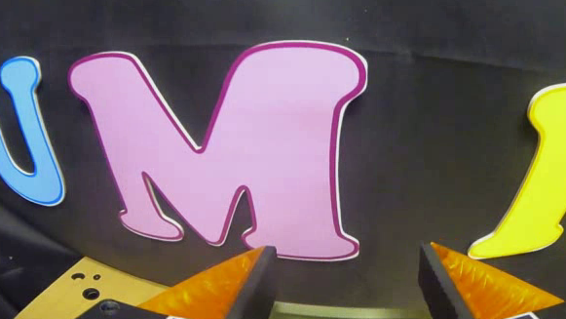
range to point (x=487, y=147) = 26.3 cm
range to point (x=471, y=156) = 27.2 cm
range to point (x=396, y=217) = 33.3 cm
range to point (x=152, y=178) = 36.9 cm
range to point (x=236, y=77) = 27.8 cm
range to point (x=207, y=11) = 25.3 cm
